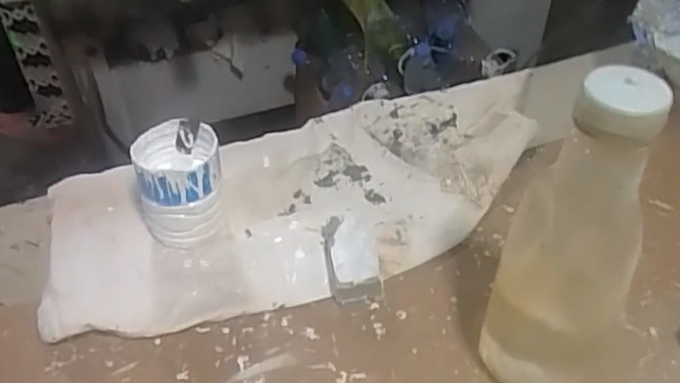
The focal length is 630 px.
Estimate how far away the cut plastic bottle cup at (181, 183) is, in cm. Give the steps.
Edges: (177, 118), (177, 248)
Real size ≈ 10.4 cm
Apparent size = 248 - 118 = 130 px
Depth = focal length * real size / apparent size = 630 * 10.4 / 130 = 50.4 cm
